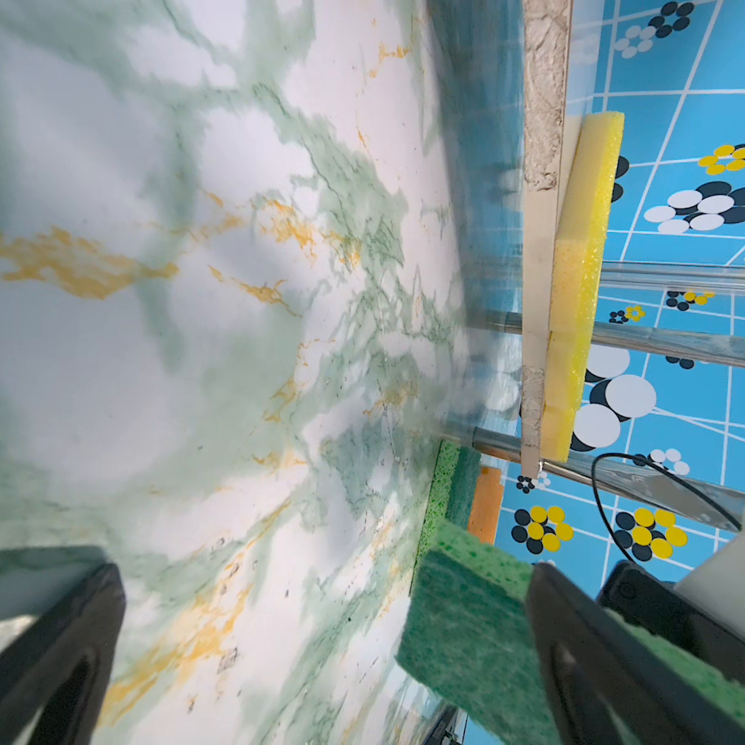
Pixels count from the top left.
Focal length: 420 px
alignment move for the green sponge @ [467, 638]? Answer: About 5 cm to the right and 7 cm down.
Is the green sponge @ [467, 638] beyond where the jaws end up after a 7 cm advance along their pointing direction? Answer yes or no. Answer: No
